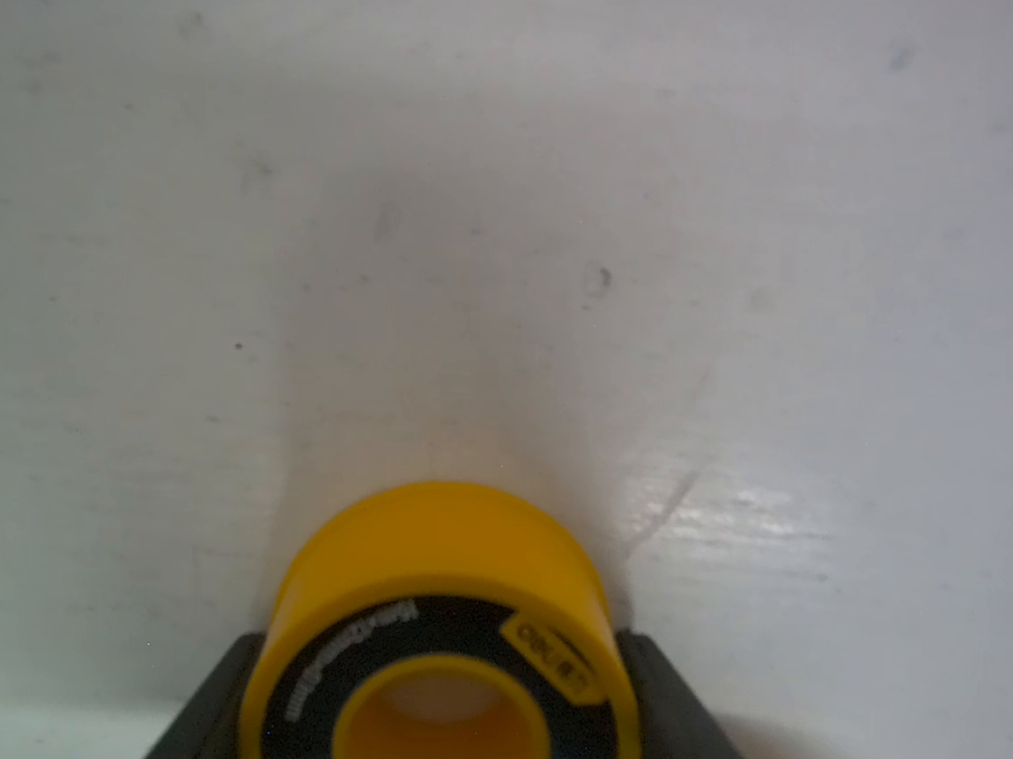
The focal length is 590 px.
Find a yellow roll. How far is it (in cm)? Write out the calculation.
Location: (449, 642)
Edges: (253, 674), (625, 674)
Size in pixels = 625 − 253 = 372 px
Real size ≈ 4.7 cm
Depth = focal length × real size / size in pixels = 590 × 4.7 / 372 = 7.5 cm
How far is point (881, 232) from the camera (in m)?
0.08
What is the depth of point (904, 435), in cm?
8.5
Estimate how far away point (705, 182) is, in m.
0.08
